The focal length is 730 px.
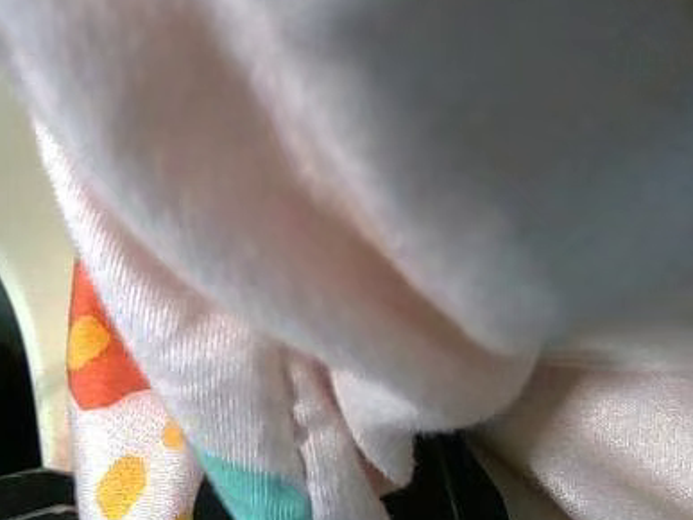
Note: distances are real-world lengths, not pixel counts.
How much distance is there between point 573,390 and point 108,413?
0.06 m

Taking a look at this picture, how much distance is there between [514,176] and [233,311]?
25 mm

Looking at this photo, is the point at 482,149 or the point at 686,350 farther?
the point at 686,350

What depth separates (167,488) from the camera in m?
0.09

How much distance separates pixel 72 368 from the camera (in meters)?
0.10

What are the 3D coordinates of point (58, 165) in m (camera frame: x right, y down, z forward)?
(-0.024, -0.008, 0.059)

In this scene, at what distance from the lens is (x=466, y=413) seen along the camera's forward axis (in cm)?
6.5

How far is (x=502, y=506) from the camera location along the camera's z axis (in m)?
0.08

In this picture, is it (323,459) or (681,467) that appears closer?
(323,459)

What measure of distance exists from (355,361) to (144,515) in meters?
0.05

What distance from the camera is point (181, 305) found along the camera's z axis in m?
0.06

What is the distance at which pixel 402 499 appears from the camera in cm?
7.5

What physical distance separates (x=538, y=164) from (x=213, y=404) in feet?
0.11

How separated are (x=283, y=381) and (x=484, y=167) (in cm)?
2.4

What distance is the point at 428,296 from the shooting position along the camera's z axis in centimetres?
6.2

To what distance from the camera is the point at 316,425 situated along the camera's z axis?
60 millimetres

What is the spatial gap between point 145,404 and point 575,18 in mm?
70

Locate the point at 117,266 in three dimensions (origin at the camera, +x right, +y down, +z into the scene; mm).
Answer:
(-19, 1, 59)

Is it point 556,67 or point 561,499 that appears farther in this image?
point 561,499

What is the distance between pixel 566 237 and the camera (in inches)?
2.48

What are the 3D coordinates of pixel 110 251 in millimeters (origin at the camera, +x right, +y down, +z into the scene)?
(-20, -1, 59)
